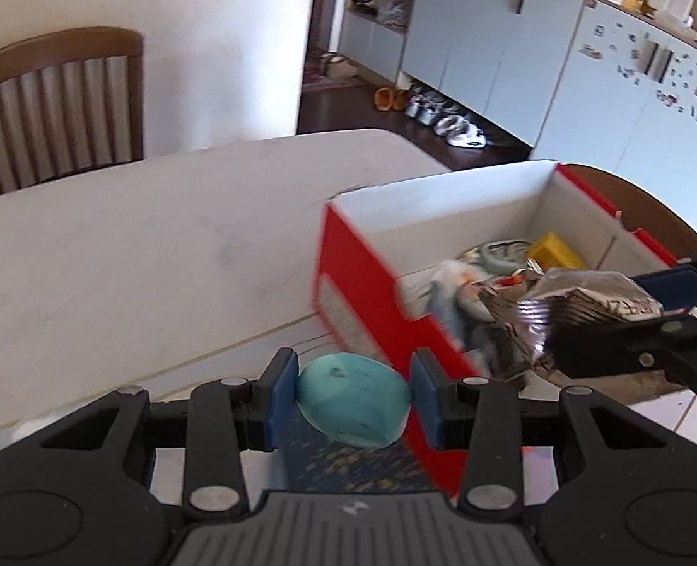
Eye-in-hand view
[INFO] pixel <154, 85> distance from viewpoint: 1.08 meters.
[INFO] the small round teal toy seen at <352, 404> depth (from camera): 0.13 meters.
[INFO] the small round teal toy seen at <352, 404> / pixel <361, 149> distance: 0.54 meters.
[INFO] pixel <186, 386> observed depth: 0.33 meters.
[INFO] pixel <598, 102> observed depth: 1.68 meters.
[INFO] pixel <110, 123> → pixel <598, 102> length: 1.82 meters.
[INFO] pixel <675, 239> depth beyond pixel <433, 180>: 0.22 meters.
